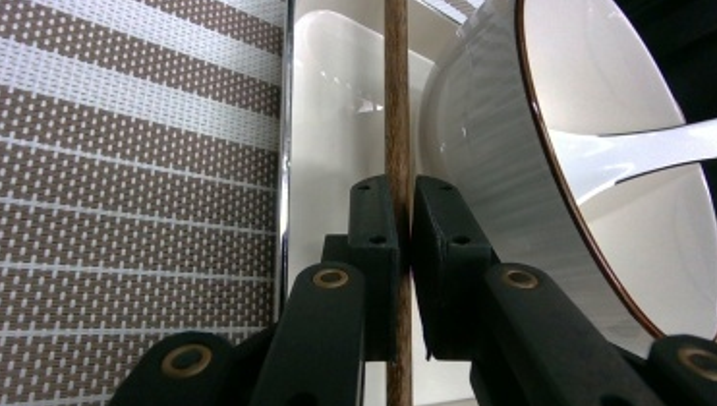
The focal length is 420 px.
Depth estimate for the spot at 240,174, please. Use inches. 4.5 inches
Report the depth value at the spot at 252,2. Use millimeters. 133 millimeters
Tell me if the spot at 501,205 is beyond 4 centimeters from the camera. yep
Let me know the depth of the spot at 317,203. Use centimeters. 12.6 centimeters
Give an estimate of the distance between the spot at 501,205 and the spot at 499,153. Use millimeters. 12 millimeters
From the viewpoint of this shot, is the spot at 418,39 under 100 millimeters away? nope
